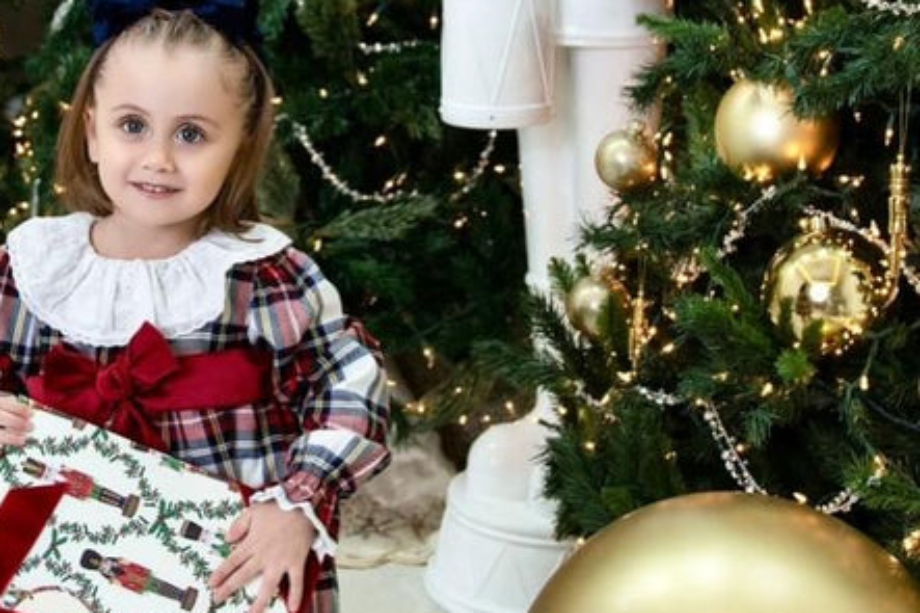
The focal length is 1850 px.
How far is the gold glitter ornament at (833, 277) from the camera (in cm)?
202.3
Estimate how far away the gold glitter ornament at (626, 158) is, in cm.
247.1
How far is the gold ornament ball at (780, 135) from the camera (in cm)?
210.2
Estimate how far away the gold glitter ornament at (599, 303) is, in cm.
238.9
